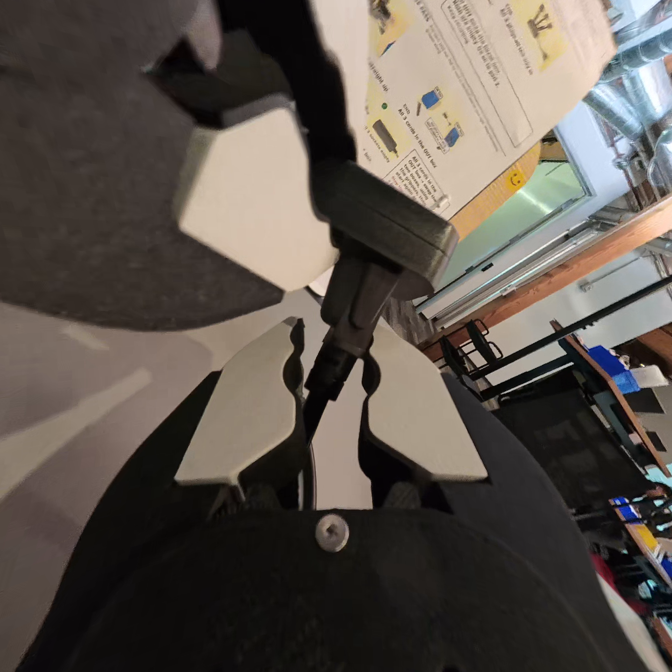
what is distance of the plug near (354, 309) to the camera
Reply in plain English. The camera is 0.100 m from the plug near (354, 309).
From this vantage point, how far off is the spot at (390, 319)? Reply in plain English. Roughly 3.124 m from the viewpoint.
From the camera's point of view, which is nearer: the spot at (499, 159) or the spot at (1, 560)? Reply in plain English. The spot at (1, 560) is in front.
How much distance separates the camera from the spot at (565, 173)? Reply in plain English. 3.596 m from the camera.
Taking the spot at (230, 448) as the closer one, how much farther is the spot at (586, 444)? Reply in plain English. Roughly 1.155 m farther from the camera.
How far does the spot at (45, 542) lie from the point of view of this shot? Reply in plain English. I'd say 0.119 m.
